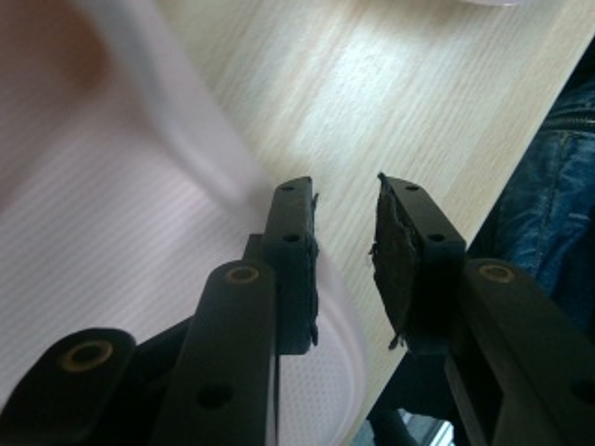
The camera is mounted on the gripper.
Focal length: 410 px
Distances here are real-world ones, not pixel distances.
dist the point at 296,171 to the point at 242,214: 2.2 cm
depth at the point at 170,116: 11.7 cm
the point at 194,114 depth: 11.8 cm
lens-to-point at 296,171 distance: 13.0 cm
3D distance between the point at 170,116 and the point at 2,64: 4.0 cm
